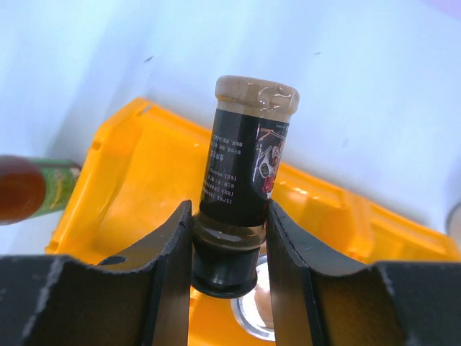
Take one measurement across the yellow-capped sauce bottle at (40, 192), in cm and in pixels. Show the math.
Physical size: about 4.7 cm
Edges: (40, 158), (40, 215)
Size in pixels = 215 - 158 = 57 px
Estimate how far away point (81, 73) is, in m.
0.29
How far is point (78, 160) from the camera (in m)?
0.29
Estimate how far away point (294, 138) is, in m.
0.31
